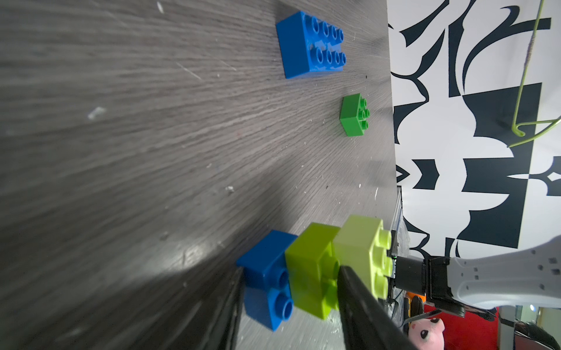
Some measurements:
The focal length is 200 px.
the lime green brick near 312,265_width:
2.2 centimetres
